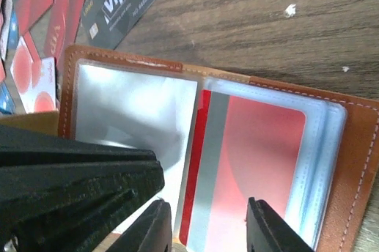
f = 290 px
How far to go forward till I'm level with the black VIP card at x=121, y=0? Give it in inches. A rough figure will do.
6 in

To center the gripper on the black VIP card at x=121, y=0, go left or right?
left

